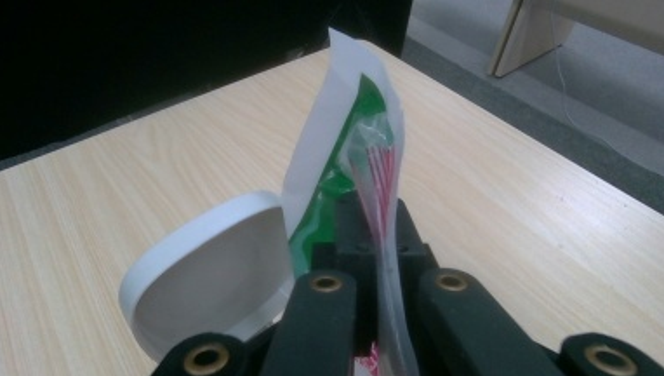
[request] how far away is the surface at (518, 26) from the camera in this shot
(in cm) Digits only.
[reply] 151.4
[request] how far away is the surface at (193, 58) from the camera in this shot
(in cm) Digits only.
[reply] 68.5
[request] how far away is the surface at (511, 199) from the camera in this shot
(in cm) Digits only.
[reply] 37.4
